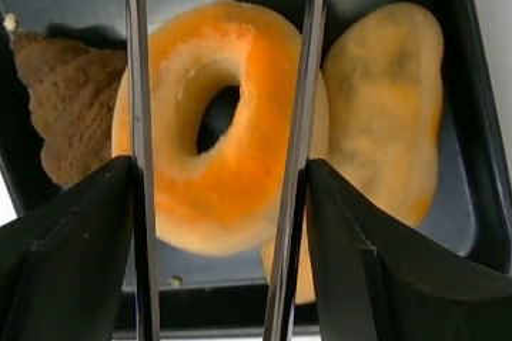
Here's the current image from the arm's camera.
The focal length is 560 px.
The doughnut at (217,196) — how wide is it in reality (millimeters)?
about 52mm
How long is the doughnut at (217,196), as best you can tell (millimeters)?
about 95mm
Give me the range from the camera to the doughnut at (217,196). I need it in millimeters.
about 196mm
